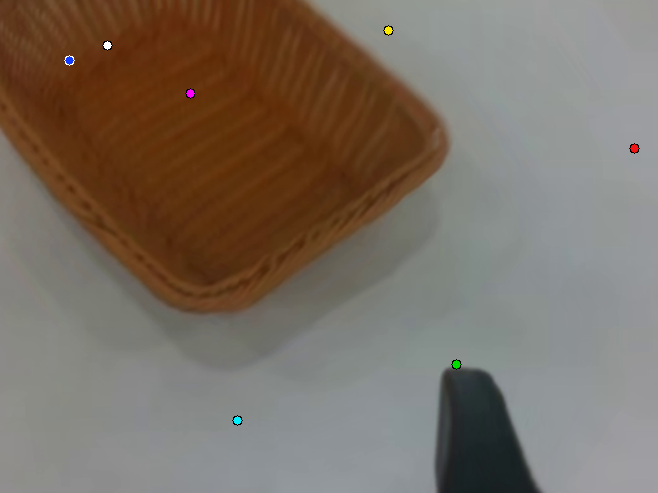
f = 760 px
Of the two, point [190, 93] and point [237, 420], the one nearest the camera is point [237, 420].
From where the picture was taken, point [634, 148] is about 21.8 inches away.
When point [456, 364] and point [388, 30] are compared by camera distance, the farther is point [388, 30].
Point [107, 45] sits 22.1 inches from the camera.
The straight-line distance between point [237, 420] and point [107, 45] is 11.7 inches.
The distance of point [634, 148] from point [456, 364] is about 8.5 inches.
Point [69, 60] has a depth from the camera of 21.7 inches.
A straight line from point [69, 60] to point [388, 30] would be 9.7 inches long.
